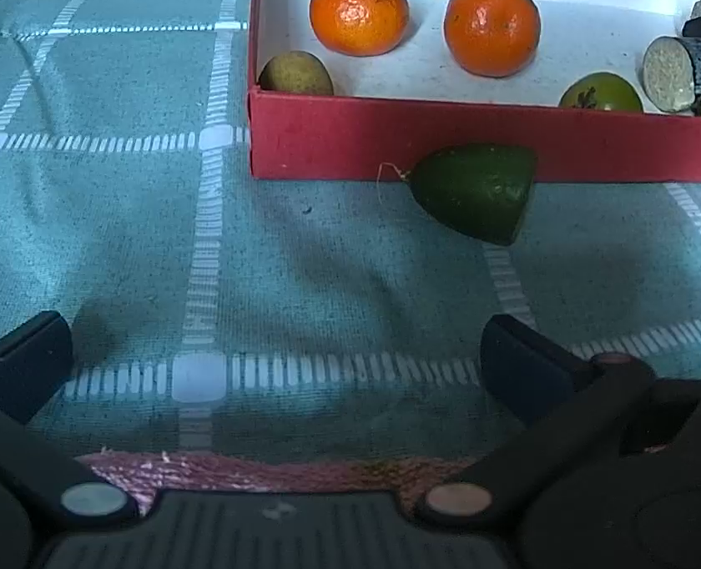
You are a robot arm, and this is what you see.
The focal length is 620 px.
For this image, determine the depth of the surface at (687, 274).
19.0 cm.

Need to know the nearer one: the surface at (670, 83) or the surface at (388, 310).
The surface at (388, 310).

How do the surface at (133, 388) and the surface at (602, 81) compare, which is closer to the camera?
The surface at (133, 388).

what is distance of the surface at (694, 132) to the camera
20.0 cm.

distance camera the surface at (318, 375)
15.3 cm.

